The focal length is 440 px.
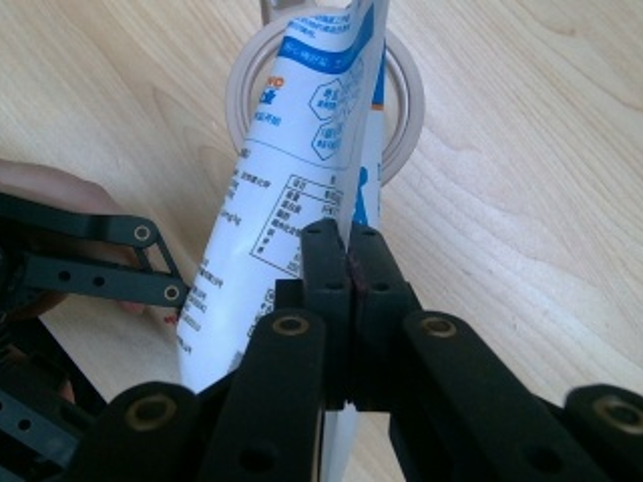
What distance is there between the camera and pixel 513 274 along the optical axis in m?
0.27

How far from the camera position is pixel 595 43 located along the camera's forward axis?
0.28 metres

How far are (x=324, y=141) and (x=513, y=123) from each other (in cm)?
17.5

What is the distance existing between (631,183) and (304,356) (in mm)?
291

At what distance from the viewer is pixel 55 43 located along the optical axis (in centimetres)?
25.9

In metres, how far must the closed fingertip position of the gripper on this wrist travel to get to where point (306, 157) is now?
0.05

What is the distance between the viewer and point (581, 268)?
0.27m

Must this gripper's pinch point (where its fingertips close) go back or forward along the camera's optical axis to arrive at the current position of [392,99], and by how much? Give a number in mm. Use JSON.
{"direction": "forward", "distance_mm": 68}

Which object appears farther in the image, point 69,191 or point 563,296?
point 563,296

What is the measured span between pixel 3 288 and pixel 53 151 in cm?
15.6

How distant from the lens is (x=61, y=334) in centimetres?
25.2

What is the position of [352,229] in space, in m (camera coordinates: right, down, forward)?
(0.008, -0.003, 0.116)

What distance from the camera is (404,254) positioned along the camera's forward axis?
10.48 inches

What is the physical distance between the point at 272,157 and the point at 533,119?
198 millimetres

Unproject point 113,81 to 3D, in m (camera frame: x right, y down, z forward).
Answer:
(-0.127, -0.098, 0.260)

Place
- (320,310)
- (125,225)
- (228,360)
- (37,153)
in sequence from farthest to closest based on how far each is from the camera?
(37,153)
(125,225)
(228,360)
(320,310)

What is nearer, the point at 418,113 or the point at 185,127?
the point at 418,113

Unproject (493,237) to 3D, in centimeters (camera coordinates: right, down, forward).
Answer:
(10.4, -0.2, 27.0)

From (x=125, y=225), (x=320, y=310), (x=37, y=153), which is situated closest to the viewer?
(x=320, y=310)

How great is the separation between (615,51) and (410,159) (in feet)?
0.48

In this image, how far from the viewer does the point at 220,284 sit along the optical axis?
153mm

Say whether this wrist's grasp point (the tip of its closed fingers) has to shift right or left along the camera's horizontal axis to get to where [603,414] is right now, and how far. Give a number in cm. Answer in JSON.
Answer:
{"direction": "right", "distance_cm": 3.3}

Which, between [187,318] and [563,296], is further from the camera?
[563,296]

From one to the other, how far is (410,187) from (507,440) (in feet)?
0.74

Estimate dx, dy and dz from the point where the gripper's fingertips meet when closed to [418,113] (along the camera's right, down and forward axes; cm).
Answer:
(3.5, -5.7, 6.3)

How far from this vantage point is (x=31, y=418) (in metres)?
0.12

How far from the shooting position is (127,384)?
10.00 inches
